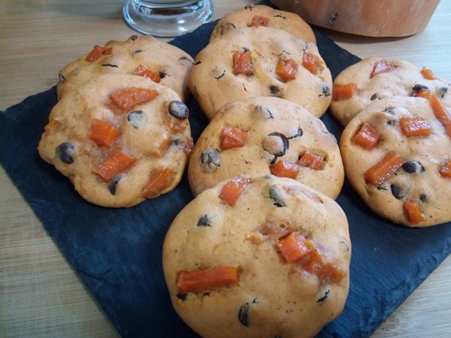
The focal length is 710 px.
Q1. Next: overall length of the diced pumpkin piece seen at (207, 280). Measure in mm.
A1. 24 mm.

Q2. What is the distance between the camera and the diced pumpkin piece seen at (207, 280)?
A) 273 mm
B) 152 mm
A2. A) 273 mm

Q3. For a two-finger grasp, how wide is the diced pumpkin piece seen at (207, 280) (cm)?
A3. 0.8 cm.

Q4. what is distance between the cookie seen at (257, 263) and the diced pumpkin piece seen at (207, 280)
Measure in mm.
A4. 20 mm.

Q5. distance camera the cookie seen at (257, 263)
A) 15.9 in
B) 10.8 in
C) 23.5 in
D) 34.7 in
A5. B) 10.8 in

